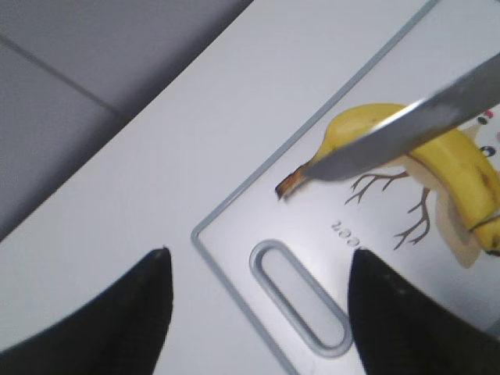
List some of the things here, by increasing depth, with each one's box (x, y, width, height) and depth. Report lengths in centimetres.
- yellow banana: [276, 103, 224, 148], 28.0 cm
- white cutting board: [194, 0, 306, 374], 33.6 cm

